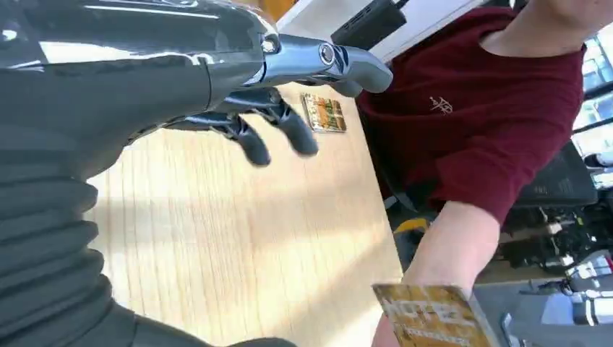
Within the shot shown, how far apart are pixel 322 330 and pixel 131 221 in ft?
0.79

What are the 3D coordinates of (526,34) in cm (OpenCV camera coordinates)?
(34.3, -22.5, 48.8)

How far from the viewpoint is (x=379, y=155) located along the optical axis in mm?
687

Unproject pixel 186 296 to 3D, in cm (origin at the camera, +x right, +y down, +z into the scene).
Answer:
(-10.6, 10.2, 25.9)

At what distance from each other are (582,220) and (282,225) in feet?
6.75

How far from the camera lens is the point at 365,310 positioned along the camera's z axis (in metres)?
0.42

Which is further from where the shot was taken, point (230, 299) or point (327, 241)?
point (327, 241)

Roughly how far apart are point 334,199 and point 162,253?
0.25 meters

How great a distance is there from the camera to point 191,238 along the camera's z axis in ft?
0.91

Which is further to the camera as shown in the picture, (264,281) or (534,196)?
(534,196)

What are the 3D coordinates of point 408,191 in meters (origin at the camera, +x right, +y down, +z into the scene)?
(0.229, 0.040, 0.737)

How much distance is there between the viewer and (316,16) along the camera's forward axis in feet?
1.22

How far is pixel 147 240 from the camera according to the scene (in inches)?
9.74

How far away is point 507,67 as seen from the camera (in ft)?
1.66

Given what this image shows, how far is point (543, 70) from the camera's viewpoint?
480 mm

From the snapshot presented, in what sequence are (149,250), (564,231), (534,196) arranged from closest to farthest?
(149,250)
(534,196)
(564,231)

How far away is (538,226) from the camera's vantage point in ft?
5.80

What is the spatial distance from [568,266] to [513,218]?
1.141 ft

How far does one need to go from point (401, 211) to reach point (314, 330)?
46.9cm

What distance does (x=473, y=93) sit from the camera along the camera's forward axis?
534 millimetres

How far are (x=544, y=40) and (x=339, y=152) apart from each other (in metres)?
0.36

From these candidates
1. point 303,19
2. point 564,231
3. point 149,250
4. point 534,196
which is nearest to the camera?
point 149,250
